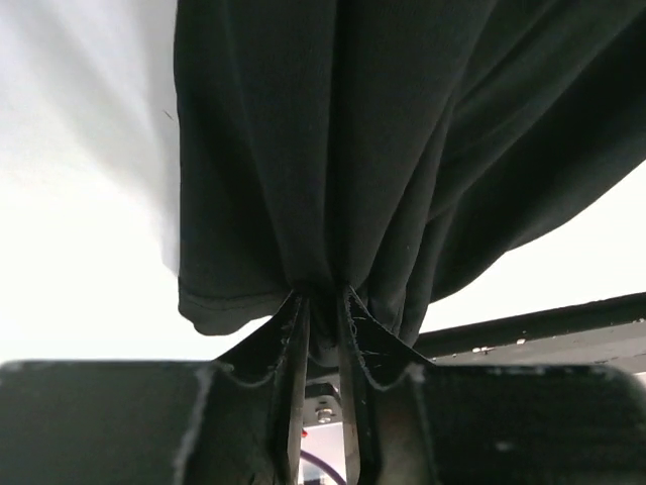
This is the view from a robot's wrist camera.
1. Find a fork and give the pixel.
No fork in view, so I can't say.
2. Please identify which of the point at (214, 299) and the point at (568, 52) is nearest the camera.
The point at (568, 52).
3. From where the camera sits, does the point at (558, 328) lie nearer than the black t-shirt located at (333, 152)?
nope
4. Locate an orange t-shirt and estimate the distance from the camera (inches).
I don't see an orange t-shirt.
